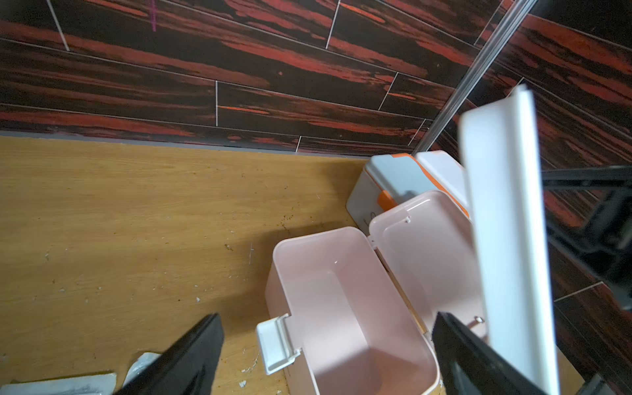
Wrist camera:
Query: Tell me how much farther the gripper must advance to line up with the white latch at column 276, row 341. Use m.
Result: 0.088
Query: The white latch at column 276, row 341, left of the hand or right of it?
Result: left
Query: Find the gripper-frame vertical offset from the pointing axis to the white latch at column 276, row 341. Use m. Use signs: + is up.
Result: -0.151
